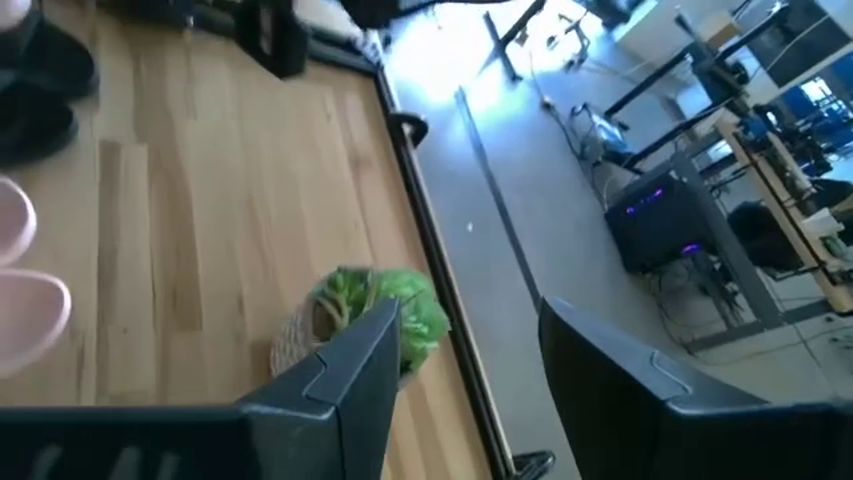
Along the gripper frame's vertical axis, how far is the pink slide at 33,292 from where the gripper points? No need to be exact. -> 0.11 meters down
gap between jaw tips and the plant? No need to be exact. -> roughly 0.31 meters
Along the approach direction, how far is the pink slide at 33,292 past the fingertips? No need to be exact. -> roughly 0.23 meters
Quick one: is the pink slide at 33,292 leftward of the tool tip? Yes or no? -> yes
